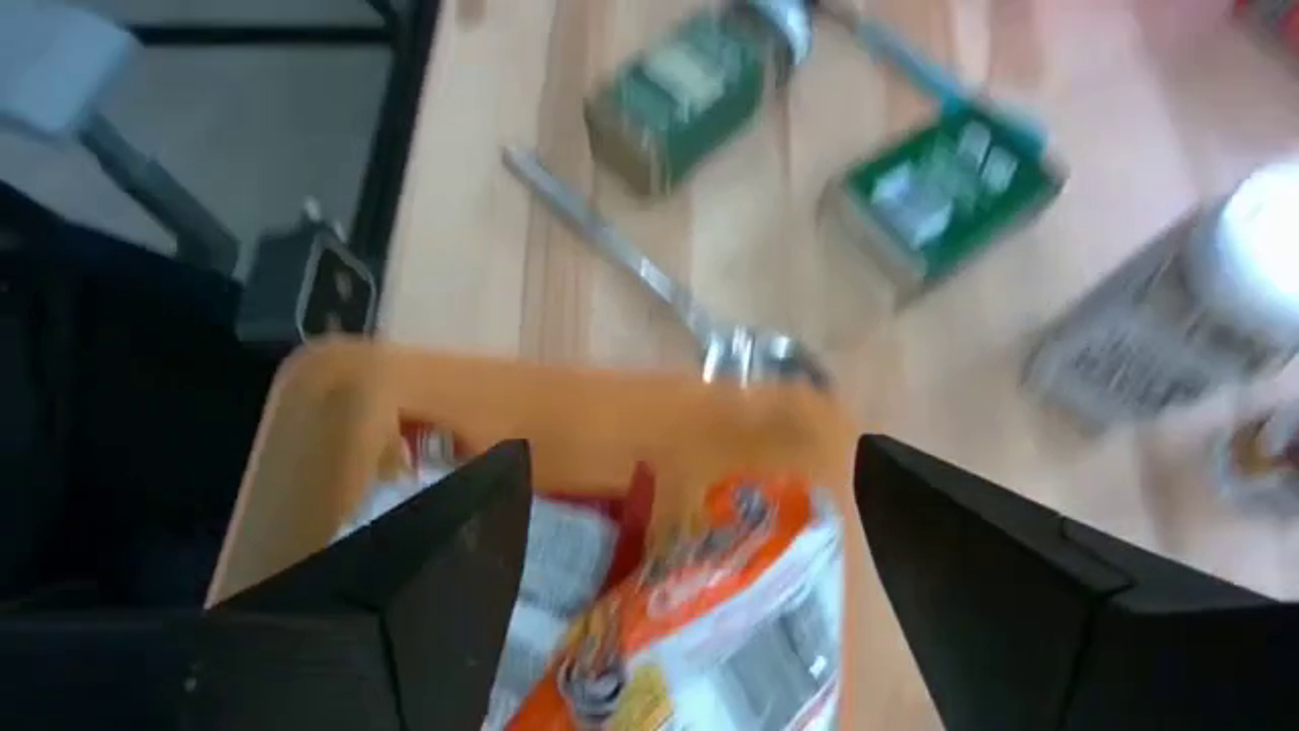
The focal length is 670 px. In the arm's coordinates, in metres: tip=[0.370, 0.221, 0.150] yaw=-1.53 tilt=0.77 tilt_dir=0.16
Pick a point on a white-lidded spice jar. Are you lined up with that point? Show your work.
White-lidded spice jar: pixel (1184, 325)
Going straight down, the gripper lands at: (716, 527)
Error right in the image ≈ 0.139 m
Error up in the image ≈ 0.059 m
Image right, in the arm's axes = (cos(yaw), sin(yaw)) = (cos(-1.53), sin(-1.53)) = (0.041, -0.999)
Image up, in the arm's axes = (-sin(yaw), cos(yaw)) = (0.999, 0.041)
Move = error right * image right + error up * image up = 0.139 * (0.041, -0.999) + 0.059 * (0.999, 0.041) = (0.065, -0.136) m
New position = tip + move = (0.370, 0.221) + (0.065, -0.136) = (0.435, 0.085) m
Length of the move = sqrt(0.065^2 + (-0.136)^2) = 0.151 m
Lined up (within 0.02 m)? 0.151 >= 0.02, so no
